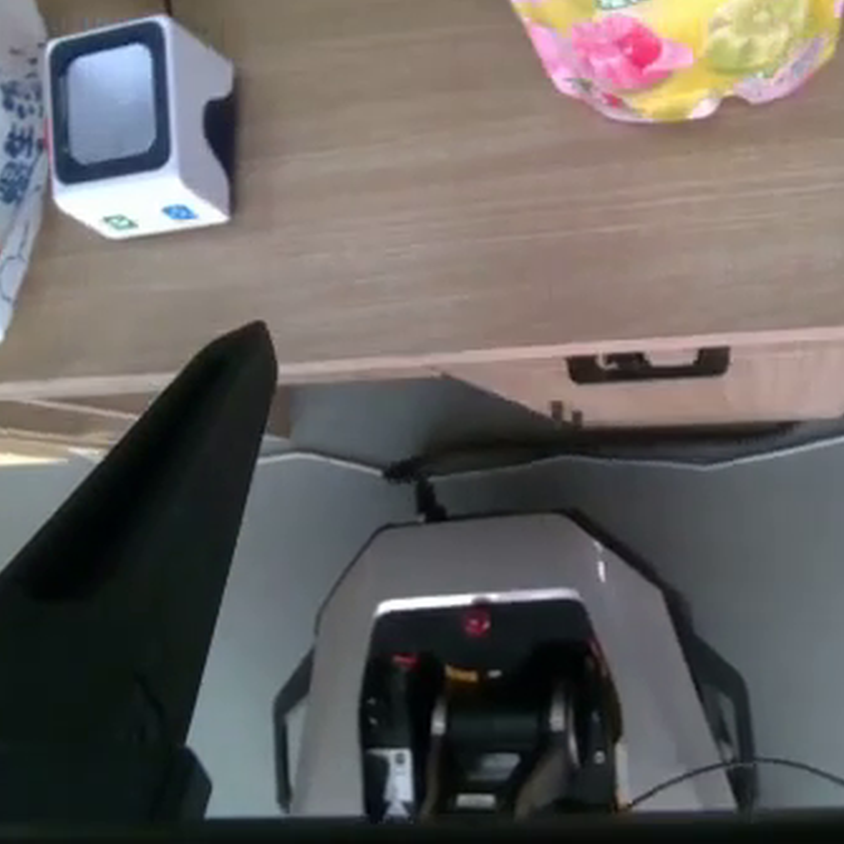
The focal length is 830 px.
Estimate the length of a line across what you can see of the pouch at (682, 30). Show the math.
True span ~ 16.3 cm
Opposite edges: (525, 30), (840, 30)
Span in the image = 840 - 525 = 315 px
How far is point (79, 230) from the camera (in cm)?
56.4
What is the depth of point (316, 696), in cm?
106.3
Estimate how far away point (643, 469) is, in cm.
120.5
